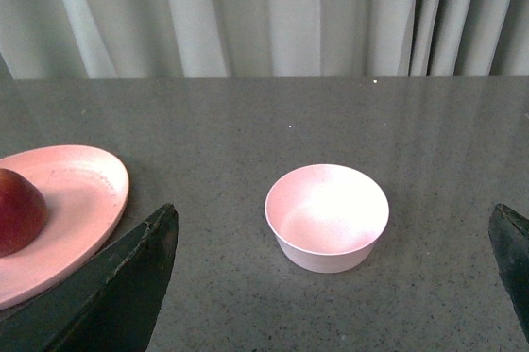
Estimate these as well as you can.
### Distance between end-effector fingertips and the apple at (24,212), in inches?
About 15.5 inches.

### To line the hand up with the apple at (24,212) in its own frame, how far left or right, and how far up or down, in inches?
You'd move 11.2 inches to the left and 7.3 inches down.

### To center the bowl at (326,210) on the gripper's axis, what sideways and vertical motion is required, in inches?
In the tool frame, pointing the fingers straight at the bowl at (326,210) calls for a shift of 0.7 inches to the right and 8.6 inches down.

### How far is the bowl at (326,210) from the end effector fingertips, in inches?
The gap is 12.9 inches.

